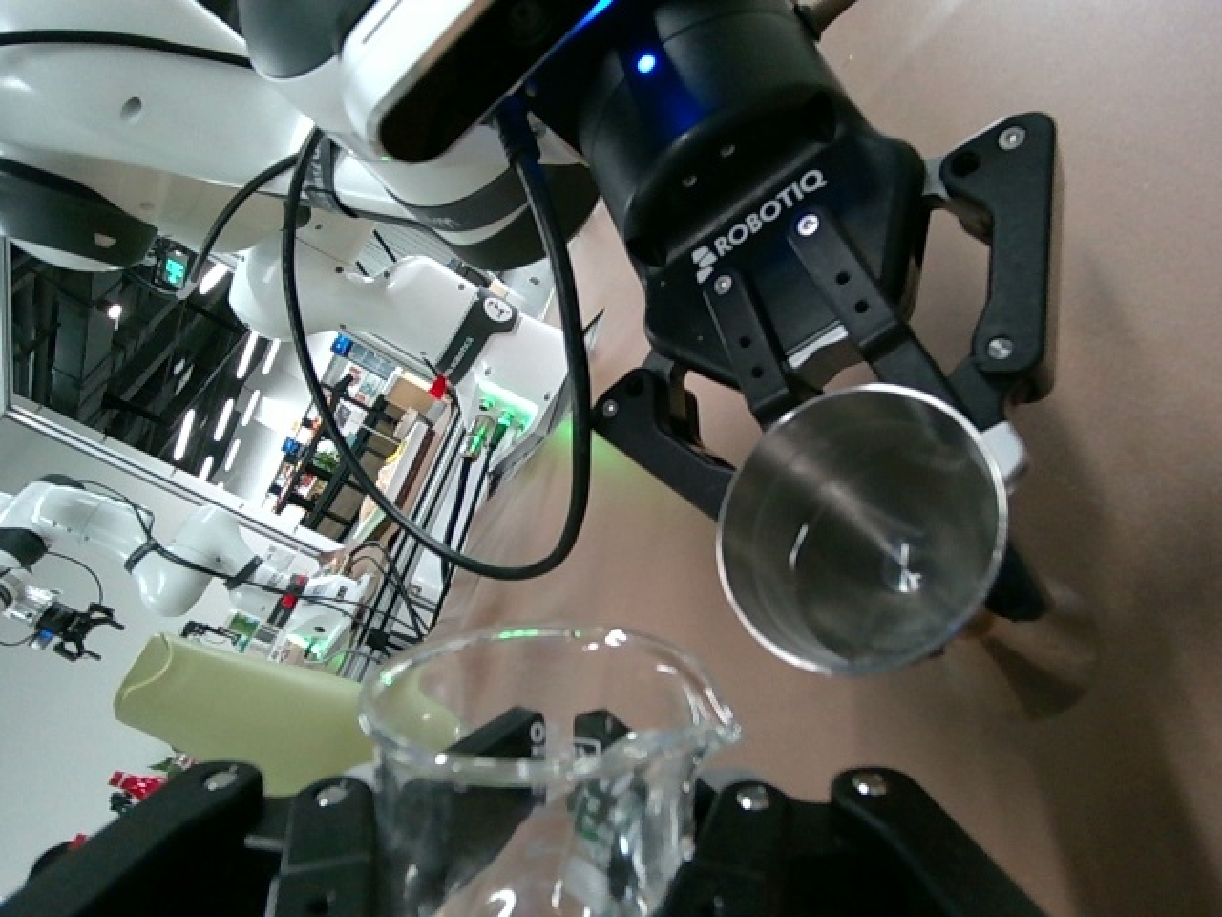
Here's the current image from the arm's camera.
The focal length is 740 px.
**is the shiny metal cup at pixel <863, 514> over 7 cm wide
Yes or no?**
no

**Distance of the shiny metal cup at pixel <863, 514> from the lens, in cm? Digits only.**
16.7

